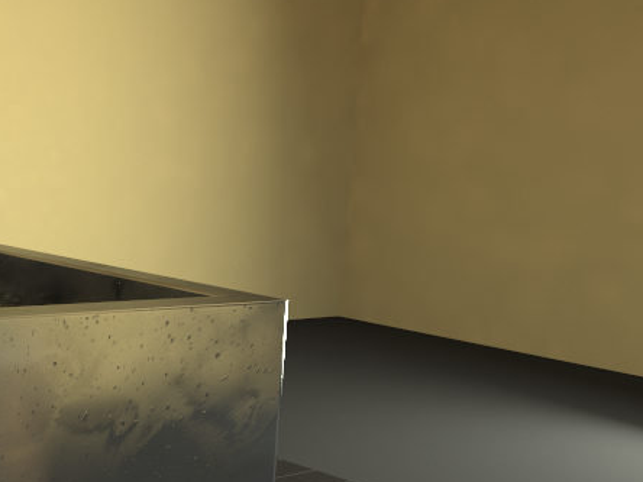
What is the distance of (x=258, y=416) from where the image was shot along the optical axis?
2.67 m

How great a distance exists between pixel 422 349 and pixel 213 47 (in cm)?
201

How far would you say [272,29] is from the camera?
7.36 m

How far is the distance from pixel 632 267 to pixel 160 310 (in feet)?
15.5

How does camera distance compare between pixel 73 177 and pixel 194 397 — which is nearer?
pixel 194 397

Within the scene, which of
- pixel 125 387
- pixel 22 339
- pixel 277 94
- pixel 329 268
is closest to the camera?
pixel 22 339

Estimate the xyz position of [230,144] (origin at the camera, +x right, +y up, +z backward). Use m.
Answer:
(-0.51, 0.55, -7.21)

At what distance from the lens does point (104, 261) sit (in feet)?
21.7

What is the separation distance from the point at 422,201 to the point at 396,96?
0.67 metres

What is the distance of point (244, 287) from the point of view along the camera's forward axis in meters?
7.42

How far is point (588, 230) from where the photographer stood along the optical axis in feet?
22.7

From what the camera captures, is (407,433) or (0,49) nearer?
(407,433)

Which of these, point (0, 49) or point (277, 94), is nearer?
point (0, 49)

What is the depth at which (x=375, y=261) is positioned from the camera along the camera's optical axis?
7.88m

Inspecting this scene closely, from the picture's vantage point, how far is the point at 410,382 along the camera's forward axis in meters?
6.01

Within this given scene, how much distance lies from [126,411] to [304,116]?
17.6 feet

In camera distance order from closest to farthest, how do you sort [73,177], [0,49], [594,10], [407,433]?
[407,433] → [0,49] → [73,177] → [594,10]

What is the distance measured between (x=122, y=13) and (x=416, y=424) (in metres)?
2.74

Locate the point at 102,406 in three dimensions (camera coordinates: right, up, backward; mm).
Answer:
(-406, -305, -2354)

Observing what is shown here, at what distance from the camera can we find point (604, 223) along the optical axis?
22.5 feet

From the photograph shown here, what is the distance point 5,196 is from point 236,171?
157 cm

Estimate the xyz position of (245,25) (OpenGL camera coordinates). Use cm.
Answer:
(-43, 121, -719)

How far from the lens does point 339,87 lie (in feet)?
25.8
